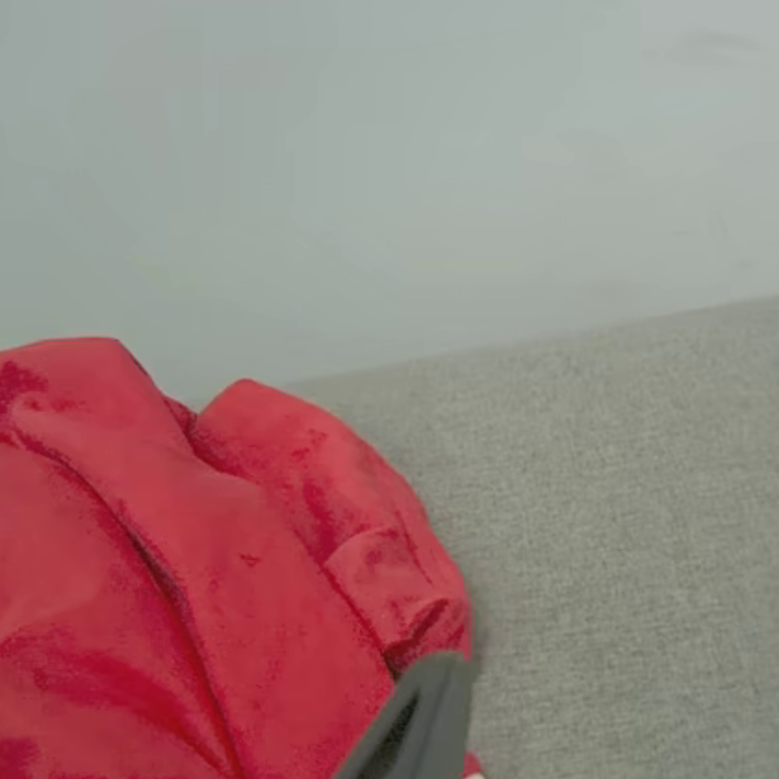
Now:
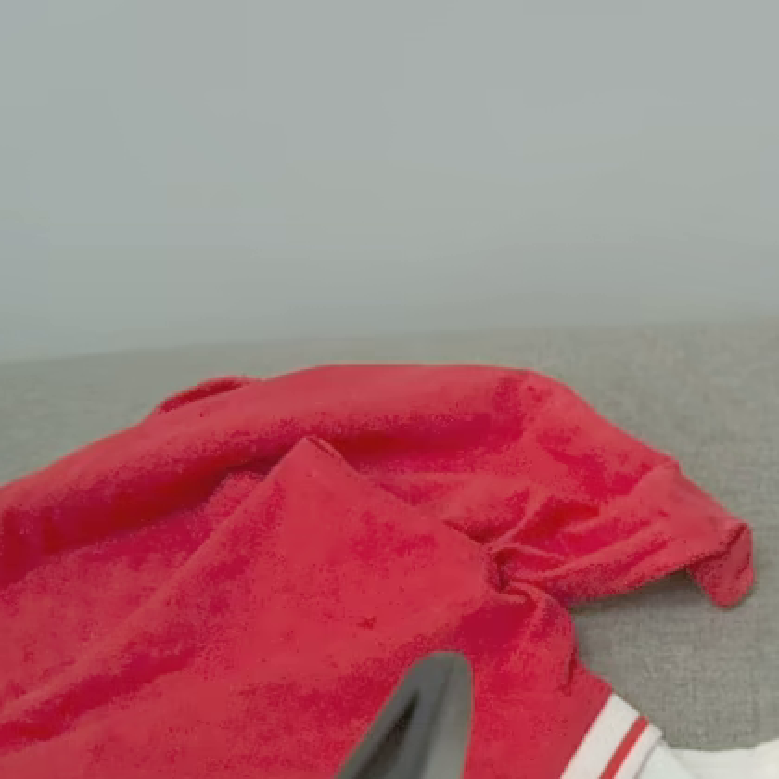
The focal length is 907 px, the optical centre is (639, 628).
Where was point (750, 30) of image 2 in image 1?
[453, 66]
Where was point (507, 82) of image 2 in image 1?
[213, 145]
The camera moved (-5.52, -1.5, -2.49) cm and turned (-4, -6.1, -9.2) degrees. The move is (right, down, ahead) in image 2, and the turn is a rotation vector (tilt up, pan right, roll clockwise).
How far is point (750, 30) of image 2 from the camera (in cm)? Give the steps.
Match in image 1: (453, 66)
Lens distortion: small
With the camera's turn undone = (453, 66) rotated by (4, 6.1, 9.2) degrees = (645, -35)
Parallax in x = 645 − 750 = -105 px
Pixels from centre = 645 − 639 = 6 px
Depth = (focal length × move right − pixels from centre × move ahead) / parallax = (907 × (-5.52) − 6 × (-2.49)) / (-105) = (-5006.64 − (-14.94)) / (-105) = -4991.7 / (-105) = 47.5 cm
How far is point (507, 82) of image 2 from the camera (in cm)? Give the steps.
Match in image 1: (213, 145)
Lens distortion: small
With the camera's turn undone = (213, 145) rotated by (4, 6.1, 9.2) degrees = (396, 26)
Parallax in x = 396 − 507 = -111 px
Pixels from centre = 396 − 639 = -243 px
Depth = (focal length × move right − pixels from centre × move ahead) / parallax = (907 × (-5.52) − (-243) × (-2.49)) / (-111) = (-5006.64 − 605.07) / (-111) = -5611.71 / (-111) = 50.6 cm
